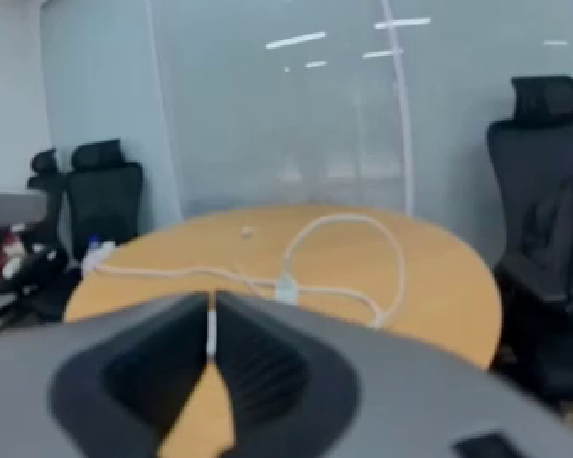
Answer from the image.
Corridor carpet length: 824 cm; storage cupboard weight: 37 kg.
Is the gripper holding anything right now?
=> No, the gripper doesn't appear to be holding anything.
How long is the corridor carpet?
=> The corridor carpet is 824 cm long.
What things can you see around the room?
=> Round wooden table, white cable, black office chairs, glass wall, gripper
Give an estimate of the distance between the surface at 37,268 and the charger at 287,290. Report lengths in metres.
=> Best guess: 1.59 metres.
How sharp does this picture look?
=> The picture is rather blurry and soft, with little fine detail.
